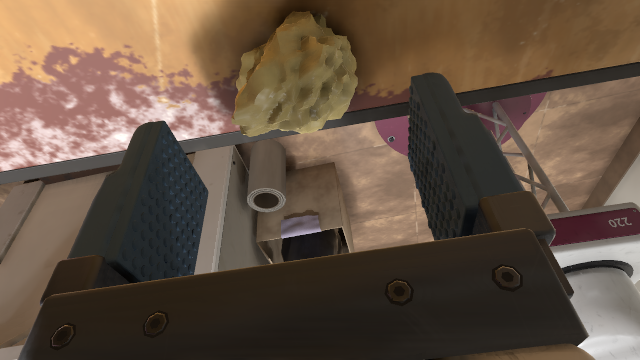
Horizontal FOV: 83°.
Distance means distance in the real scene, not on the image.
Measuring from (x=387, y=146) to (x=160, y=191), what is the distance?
4.245 feet

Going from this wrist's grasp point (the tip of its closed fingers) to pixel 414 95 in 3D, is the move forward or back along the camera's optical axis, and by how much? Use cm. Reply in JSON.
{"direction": "back", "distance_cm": 1.8}

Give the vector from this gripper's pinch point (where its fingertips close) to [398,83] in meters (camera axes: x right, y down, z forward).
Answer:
(0.044, -0.030, 0.037)

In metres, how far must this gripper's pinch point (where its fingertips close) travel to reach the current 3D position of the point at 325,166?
1.266

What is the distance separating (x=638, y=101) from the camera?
128.4 cm

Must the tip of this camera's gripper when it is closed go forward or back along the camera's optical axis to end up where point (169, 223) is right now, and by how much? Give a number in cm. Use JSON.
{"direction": "back", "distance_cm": 1.8}

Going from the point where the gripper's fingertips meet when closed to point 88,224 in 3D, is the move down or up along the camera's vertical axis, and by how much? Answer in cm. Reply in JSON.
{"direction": "down", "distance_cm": 2.5}

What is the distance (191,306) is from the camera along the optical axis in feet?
0.217

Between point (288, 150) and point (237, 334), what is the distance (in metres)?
1.291

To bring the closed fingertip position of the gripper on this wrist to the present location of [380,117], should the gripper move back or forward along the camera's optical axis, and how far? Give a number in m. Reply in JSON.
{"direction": "forward", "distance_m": 0.053}

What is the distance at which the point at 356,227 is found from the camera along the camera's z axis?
1.745 m

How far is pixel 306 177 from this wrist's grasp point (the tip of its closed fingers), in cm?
124.9

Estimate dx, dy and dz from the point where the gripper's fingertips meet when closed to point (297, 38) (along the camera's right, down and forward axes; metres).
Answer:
(0.000, -0.037, 0.001)

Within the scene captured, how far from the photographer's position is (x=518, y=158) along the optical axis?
1.461m

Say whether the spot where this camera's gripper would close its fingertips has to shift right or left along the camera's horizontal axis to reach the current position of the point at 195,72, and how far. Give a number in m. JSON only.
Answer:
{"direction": "left", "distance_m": 0.045}

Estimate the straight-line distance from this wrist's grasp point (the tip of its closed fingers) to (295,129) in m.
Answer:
0.022

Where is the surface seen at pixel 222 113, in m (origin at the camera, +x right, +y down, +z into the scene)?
(-0.046, -0.031, 0.173)

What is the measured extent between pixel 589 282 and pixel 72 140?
763 mm

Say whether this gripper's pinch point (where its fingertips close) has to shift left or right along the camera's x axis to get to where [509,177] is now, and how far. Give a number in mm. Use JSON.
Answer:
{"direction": "right", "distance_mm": 50}

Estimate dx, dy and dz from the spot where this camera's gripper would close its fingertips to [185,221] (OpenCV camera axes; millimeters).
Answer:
(-36, 28, -9)
